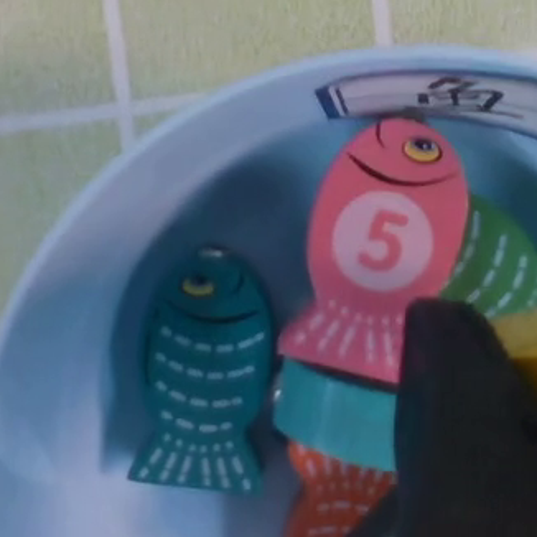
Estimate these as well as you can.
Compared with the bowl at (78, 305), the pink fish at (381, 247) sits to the right in the photo.
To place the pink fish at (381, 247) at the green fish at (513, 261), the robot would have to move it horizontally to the right in the image.
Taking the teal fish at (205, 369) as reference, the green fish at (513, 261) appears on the right side in the photo.
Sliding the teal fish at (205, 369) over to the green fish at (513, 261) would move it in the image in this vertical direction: up.
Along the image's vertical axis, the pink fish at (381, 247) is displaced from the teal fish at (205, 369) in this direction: up.
